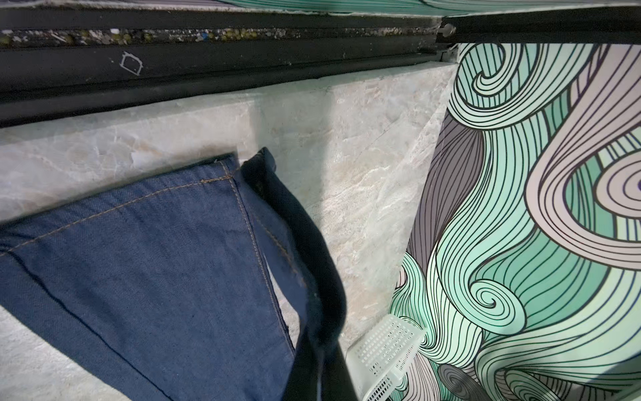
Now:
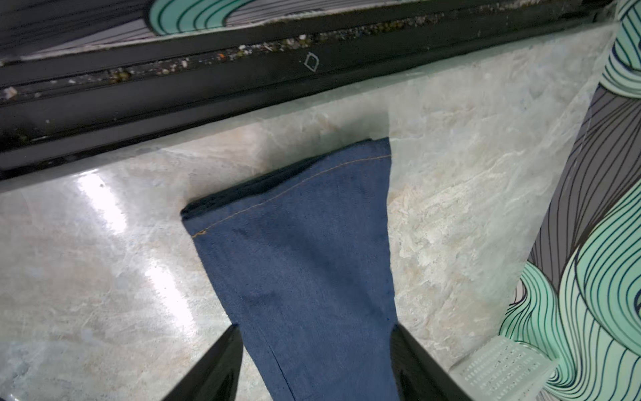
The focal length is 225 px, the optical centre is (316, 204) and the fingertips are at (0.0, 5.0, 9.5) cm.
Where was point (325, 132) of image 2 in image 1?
[140, 155]
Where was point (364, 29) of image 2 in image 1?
[208, 33]
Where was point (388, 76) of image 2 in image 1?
[223, 94]
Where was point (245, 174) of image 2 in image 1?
[6, 209]
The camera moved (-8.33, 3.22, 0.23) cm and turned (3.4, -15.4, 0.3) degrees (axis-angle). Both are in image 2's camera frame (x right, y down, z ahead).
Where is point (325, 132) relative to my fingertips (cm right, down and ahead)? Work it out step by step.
In image 1: (140, 155)
Lens distortion: small
With the camera's turn undone = (140, 155) rotated by (-3.4, 15.4, -0.3) degrees = (223, 176)
Disparity in x = 223 - 325 = -102 px
Pixels from centre = 223 - 316 = -93 px
Depth = (focal length × move right - pixels from centre × move ahead) / disparity = (225 × (-8.33) - (-93) × 0.23) / (-102) = (-1874.25 - (-21.39)) / (-102) = -1852.86 / (-102) = 18.2 cm
Right of the camera ≈ 0.7 cm
Down from the camera ≈ -5.4 cm
Offset = (right, down, depth) - fingertips = (0.7, -5.4, 18.2) - (0.0, 5.0, 9.5) = (0.7, -10.4, 8.7) cm
Between the fingers? no
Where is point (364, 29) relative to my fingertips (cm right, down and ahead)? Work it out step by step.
In image 1: (208, 33)
Lens distortion: small
With the camera's turn undone = (208, 33) rotated by (-3.4, 15.4, -0.3) degrees = (277, 66)
Disparity in x = 277 - 364 = -87 px
Pixels from centre = 277 - 316 = -39 px
Depth = (focal length × move right - pixels from centre × move ahead) / disparity = (225 × (-8.33) - (-39) × 0.23) / (-87) = (-1874.25 - (-8.97)) / (-87) = -1865.28 / (-87) = 21.4 cm
Right of the camera ≈ 4.5 cm
Down from the camera ≈ -15.6 cm
Offset = (right, down, depth) - fingertips = (4.5, -15.6, 21.4) - (0.0, 5.0, 9.5) = (4.5, -20.6, 11.9) cm
Between the fingers? no
